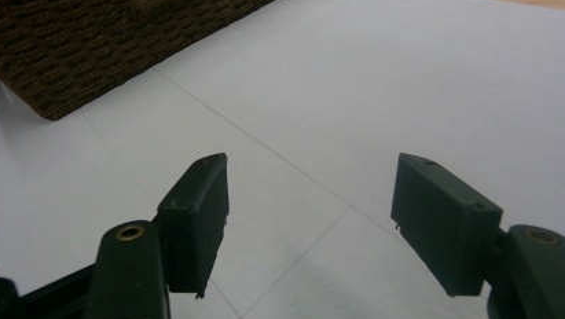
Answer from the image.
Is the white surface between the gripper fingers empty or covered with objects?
Empty, apart from thin lines
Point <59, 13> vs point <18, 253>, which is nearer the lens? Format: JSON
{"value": "point <18, 253>"}
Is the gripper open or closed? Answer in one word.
Open
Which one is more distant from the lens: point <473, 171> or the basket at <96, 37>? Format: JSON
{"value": "basket at <96, 37>"}
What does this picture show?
Two dark gripper fingers are held over a white surface marked with thin lines, with part of a brown woven object at the upper left.
